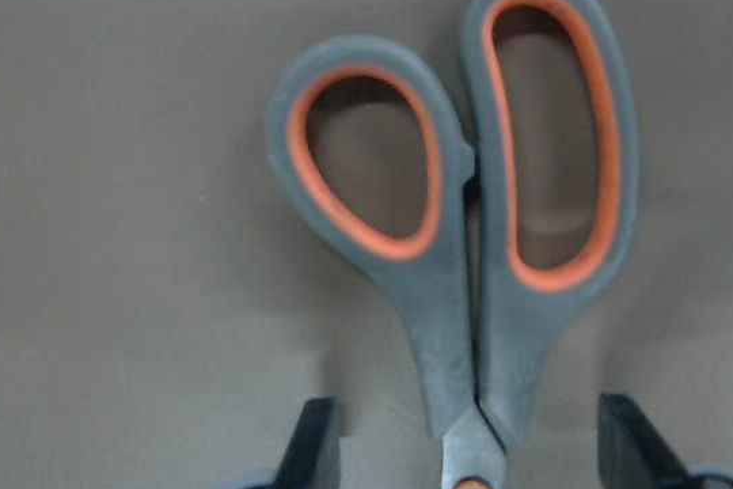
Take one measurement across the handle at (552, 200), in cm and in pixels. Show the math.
Actual span ≈ 3.4 cm
Opposite edges: (483, 204), (635, 196)
Span in pixels = √((635 - 483)² + (204 - 196)²) = 152 px
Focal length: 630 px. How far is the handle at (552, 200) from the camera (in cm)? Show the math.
Depth = focal length · actual span / span in pixels = 630 · 3.4 / 152 = 14.1 cm
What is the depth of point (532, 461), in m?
0.158
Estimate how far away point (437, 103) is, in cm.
13.6
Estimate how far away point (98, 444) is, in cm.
15.5
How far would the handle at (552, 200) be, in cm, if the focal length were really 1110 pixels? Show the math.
Depth = focal length · actual span / span in pixels = 1110 · 3.4 / 152 = 24.8 cm
